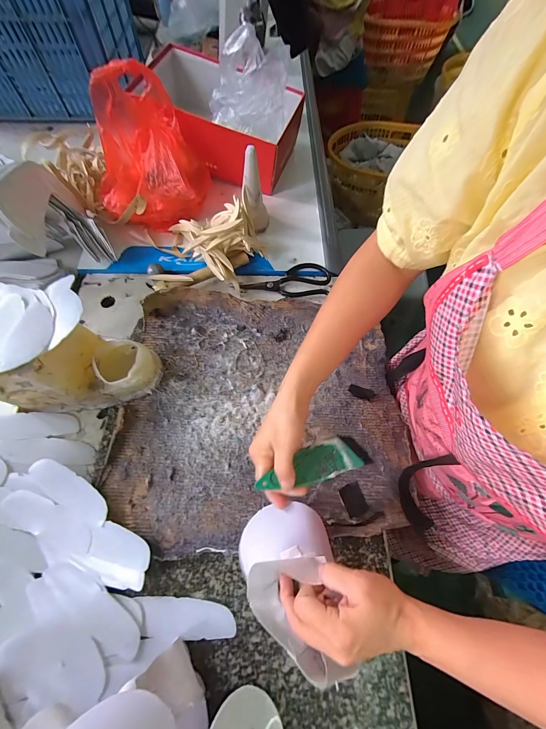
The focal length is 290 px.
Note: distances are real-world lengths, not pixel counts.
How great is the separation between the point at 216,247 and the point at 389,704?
0.649 meters

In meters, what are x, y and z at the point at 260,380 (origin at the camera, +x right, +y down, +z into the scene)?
(-0.019, 0.025, 0.448)

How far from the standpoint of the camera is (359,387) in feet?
1.477

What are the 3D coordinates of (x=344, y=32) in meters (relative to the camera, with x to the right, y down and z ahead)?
(0.349, -1.620, 1.406)

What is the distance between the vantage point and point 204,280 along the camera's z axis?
0.533 metres

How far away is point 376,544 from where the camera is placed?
1.206 ft

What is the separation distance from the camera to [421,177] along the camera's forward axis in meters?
0.228

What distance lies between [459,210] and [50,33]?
974 millimetres

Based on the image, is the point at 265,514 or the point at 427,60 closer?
the point at 265,514

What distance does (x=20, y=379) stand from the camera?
1.081ft

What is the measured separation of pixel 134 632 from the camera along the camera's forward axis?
1.043 feet

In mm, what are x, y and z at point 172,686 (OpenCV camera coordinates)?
(-96, 306, 274)

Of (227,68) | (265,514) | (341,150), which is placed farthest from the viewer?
(341,150)

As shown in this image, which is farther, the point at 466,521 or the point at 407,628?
the point at 466,521

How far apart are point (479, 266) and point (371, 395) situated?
274mm

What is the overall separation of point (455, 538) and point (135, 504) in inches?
18.08

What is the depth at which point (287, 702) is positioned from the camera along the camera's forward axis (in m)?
0.303

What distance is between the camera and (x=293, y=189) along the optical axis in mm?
674

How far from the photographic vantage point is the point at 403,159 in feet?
0.811

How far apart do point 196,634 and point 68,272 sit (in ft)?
2.058

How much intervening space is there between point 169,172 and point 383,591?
27.31 inches

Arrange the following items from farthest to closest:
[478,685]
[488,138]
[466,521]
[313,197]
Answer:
[313,197]
[466,521]
[478,685]
[488,138]
